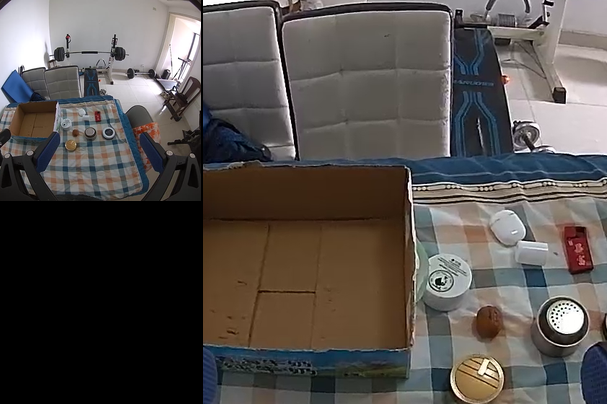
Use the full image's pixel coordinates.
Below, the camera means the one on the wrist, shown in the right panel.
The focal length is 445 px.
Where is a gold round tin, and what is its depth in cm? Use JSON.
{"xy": [476, 378], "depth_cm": 46.2}
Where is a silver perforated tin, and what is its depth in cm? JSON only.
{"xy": [561, 327], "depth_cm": 47.3}
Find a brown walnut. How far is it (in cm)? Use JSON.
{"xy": [489, 321], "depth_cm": 51.1}
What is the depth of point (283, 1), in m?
1.815
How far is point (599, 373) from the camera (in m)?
0.103
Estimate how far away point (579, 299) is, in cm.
54.2
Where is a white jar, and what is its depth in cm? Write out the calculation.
Position in the image: (447, 281)
Edge pixels: (444, 312), (453, 254)
Size in the image = sqrt((453 - 444)^2 + (312 - 254)^2) = 59 px
Actual size: about 7.3 cm
Distance from the camera = focal length * actual size / size in the image = 445 * 7.3 / 59 = 55.1 cm
